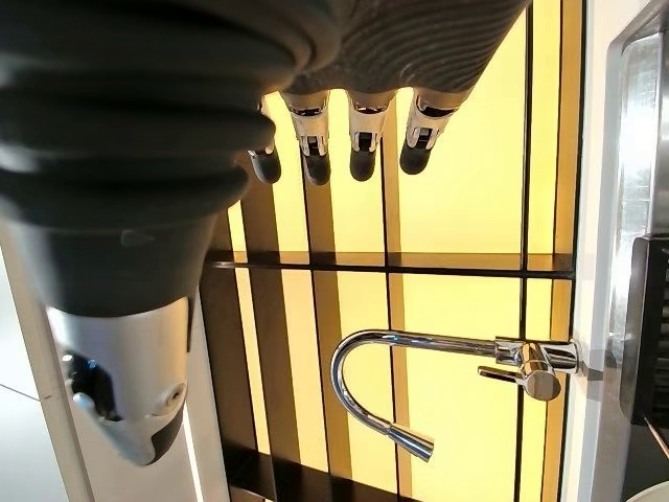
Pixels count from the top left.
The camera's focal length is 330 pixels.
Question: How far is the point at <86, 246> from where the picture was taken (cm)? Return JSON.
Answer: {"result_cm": 5.4}

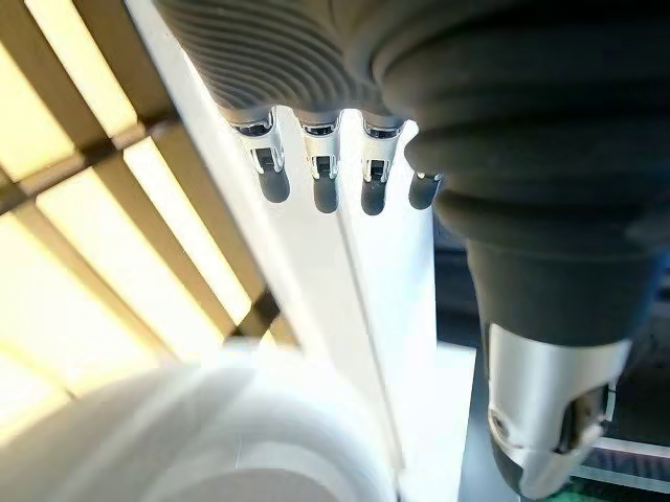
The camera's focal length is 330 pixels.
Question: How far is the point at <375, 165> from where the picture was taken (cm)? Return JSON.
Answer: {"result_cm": 17.2}

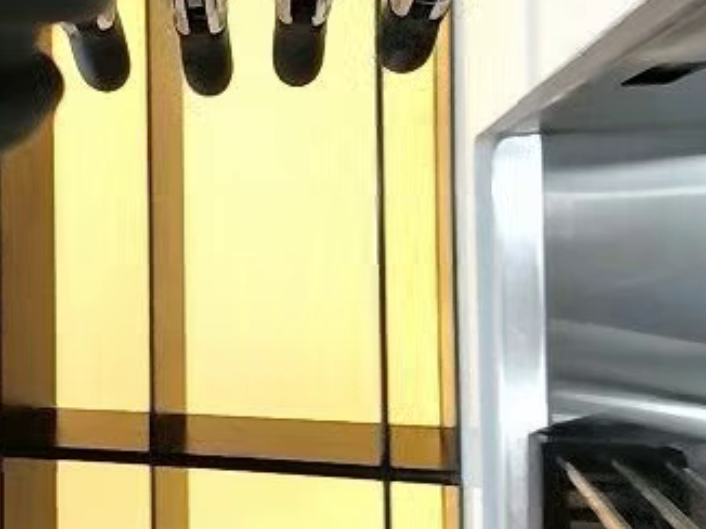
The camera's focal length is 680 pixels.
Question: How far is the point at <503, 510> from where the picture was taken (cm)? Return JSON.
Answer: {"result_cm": 55.7}

